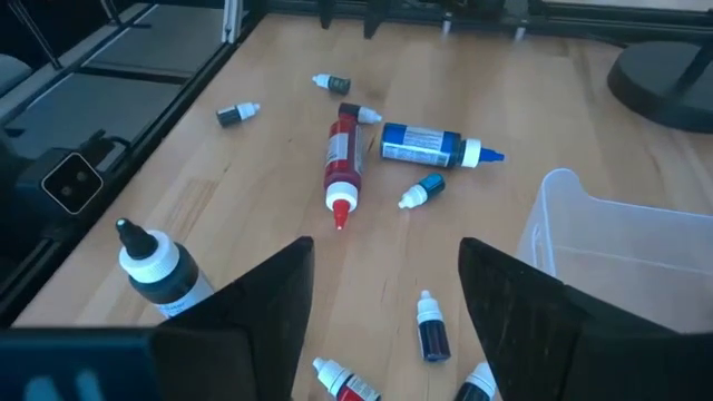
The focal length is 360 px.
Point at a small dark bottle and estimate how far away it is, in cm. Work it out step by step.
Location: (429, 318)
Edge pixels: (422, 291), (437, 360)
Size in pixels = √((437 − 422)² + (360 − 291)²) = 71 px
Physical size ≈ 4.9 cm
Distance from the camera = focal length × physical size ÷ size in pixels = 360 × 4.9 ÷ 71 = 24.8 cm
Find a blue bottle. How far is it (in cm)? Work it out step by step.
Location: (419, 145)
Edge pixels: (382, 139), (503, 157)
Size in pixels = √((503 − 382)² + (157 − 139)²) = 122 px
Physical size ≈ 11.6 cm
Distance from the camera = focal length × physical size ÷ size in pixels = 360 × 11.6 ÷ 122 = 34.2 cm
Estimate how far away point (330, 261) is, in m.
0.301
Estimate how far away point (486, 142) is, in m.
0.390
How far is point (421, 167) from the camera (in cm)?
36.7
